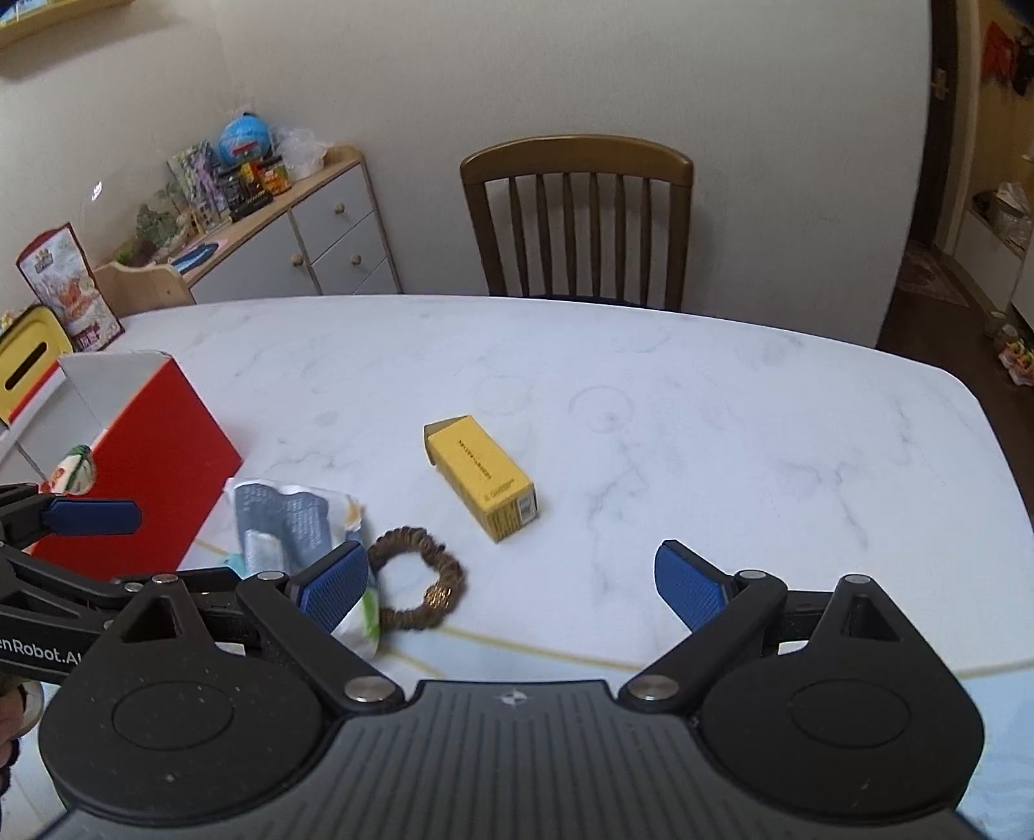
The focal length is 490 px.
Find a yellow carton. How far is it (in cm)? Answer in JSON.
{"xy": [482, 479], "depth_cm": 25.8}
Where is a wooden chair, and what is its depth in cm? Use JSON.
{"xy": [579, 220], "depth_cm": 92.7}
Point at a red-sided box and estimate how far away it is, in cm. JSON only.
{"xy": [152, 466], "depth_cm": 25.5}
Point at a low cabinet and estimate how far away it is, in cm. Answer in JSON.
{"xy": [304, 240], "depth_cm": 85.8}
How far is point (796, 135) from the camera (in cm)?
70.6
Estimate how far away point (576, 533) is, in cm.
26.3
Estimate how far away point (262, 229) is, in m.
0.738
